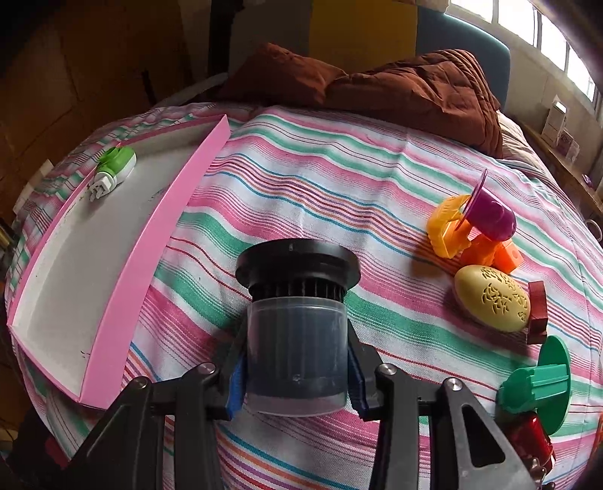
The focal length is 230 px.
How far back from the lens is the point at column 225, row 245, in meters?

Approx. 0.153 meters

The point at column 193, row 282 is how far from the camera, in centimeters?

Approx. 13.0 centimeters

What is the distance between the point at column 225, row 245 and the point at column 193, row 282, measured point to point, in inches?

Approx. 1.4 inches

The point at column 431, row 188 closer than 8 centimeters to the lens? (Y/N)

N

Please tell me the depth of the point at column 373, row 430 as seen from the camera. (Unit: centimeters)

Approx. 8.9 centimeters

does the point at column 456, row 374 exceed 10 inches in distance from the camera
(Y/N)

N

